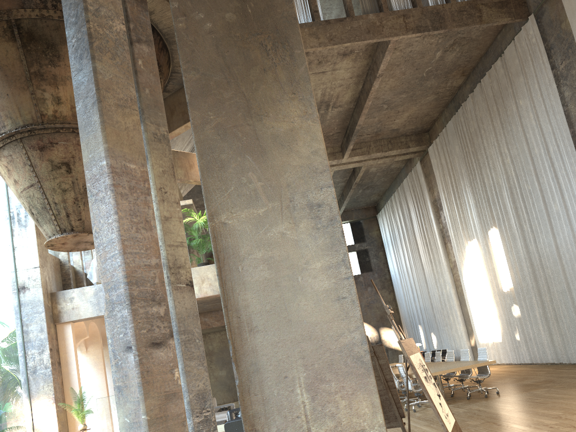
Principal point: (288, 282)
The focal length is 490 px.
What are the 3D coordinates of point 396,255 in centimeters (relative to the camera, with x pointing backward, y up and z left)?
(-2612, 144, -572)

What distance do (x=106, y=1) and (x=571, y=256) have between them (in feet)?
39.9

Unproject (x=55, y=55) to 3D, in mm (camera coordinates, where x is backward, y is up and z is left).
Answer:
(-5910, 2713, 2774)

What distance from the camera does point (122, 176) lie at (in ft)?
11.0

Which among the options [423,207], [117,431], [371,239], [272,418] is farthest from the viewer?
[117,431]

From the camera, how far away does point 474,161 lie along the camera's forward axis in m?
16.2

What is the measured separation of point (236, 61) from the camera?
432 centimetres

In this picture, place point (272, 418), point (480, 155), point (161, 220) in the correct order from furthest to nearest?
point (480, 155), point (161, 220), point (272, 418)

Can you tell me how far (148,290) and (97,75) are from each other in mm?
1537

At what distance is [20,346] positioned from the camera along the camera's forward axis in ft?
125

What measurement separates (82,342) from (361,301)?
18.0 metres

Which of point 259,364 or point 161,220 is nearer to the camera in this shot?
point 259,364

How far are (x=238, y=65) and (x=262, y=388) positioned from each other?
9.07ft

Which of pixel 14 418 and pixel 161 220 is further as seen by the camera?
pixel 14 418

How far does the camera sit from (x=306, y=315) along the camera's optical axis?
3974 millimetres

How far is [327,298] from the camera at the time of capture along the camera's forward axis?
4009 millimetres

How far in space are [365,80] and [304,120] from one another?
1177 cm

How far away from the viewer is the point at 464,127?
16.5 metres

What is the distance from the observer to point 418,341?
25025 mm

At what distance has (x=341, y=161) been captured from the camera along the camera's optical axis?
19.6m

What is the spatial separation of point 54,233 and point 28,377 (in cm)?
525

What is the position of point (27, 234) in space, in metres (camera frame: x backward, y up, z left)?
(-10.84, 1.06, 5.72)

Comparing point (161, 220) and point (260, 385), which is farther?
point (161, 220)
